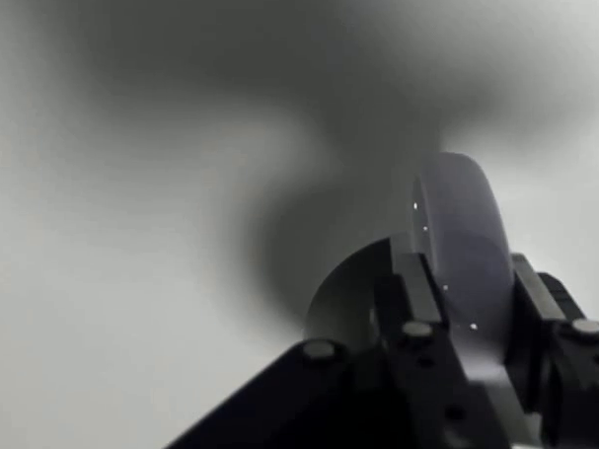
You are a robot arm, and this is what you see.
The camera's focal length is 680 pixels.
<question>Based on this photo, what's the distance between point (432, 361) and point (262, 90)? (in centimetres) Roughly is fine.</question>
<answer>~13 centimetres</answer>
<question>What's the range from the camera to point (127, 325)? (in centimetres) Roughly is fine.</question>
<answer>~31 centimetres</answer>
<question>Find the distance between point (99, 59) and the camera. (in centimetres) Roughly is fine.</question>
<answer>~23 centimetres</answer>
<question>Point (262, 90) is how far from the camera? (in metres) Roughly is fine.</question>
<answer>~0.22 metres</answer>
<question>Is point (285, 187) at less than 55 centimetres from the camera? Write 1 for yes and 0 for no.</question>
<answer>1</answer>
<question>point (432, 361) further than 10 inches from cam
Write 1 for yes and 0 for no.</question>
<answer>0</answer>
